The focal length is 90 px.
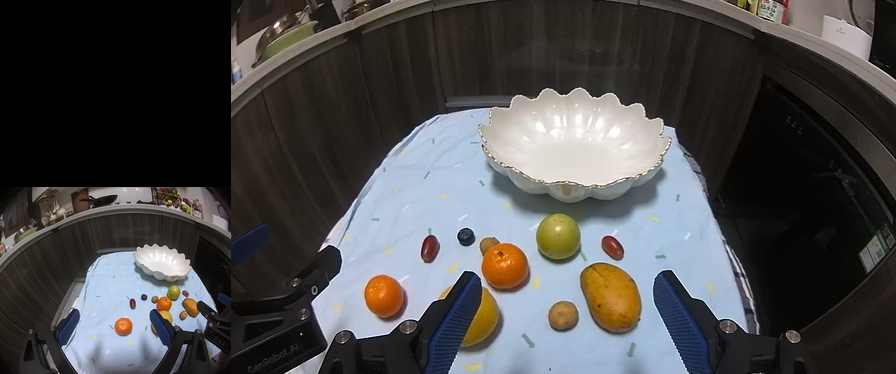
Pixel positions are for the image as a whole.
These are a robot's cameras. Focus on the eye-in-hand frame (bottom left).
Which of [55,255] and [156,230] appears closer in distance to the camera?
[156,230]

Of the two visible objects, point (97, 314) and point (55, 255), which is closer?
point (97, 314)

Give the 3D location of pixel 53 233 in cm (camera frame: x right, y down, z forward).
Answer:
(-59.1, -49.7, 59.4)

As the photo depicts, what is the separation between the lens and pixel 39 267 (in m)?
0.53

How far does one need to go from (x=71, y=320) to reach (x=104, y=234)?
74.0cm

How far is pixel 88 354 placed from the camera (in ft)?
0.56

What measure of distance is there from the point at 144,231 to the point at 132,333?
0.71 meters

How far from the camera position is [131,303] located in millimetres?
262

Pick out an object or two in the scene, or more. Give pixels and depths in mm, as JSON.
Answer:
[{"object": "floor", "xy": [72, 293], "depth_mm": 1018}, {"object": "empty white scalloped bowl", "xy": [161, 263], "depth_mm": 418}]

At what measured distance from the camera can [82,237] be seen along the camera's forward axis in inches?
27.08

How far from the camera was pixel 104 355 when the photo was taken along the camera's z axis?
16.7 centimetres

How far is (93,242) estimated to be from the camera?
28.45 inches

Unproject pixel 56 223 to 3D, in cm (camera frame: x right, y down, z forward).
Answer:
(-54.4, -58.0, 55.3)

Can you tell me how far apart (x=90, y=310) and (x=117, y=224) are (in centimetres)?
65.0

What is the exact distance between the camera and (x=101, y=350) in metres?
0.18

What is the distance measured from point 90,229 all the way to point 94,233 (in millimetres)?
59

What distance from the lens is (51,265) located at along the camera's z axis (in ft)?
2.15

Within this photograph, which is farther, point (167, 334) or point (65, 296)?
point (65, 296)
